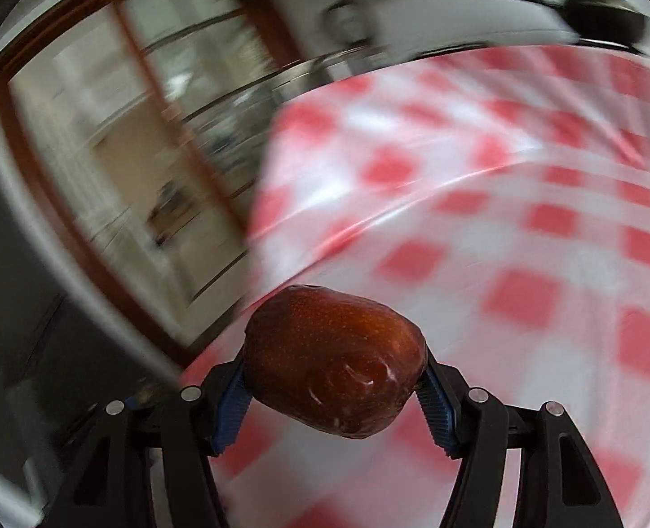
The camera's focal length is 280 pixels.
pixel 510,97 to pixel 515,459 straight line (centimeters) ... 46.2
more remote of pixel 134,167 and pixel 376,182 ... pixel 134,167
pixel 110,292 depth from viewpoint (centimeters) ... 106.0
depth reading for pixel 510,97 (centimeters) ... 30.2
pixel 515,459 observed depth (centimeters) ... 9.4
